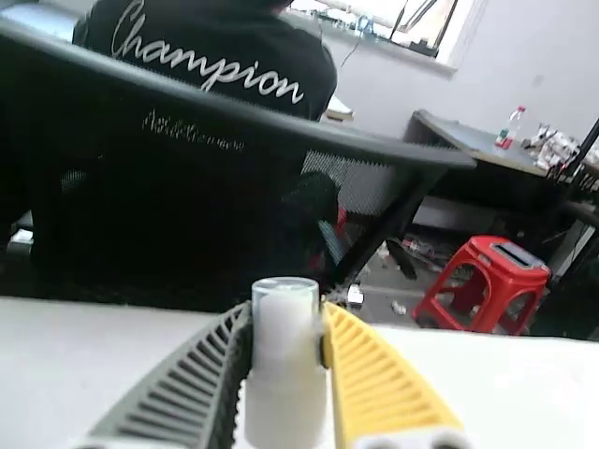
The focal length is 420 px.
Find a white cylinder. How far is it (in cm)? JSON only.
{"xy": [285, 383], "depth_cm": 12.3}
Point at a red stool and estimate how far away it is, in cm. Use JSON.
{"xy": [508, 273], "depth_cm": 153.9}
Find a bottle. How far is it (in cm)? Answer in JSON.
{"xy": [506, 136], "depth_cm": 183.9}
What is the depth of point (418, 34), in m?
2.061
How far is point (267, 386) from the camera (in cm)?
12.4
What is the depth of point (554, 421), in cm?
41.6
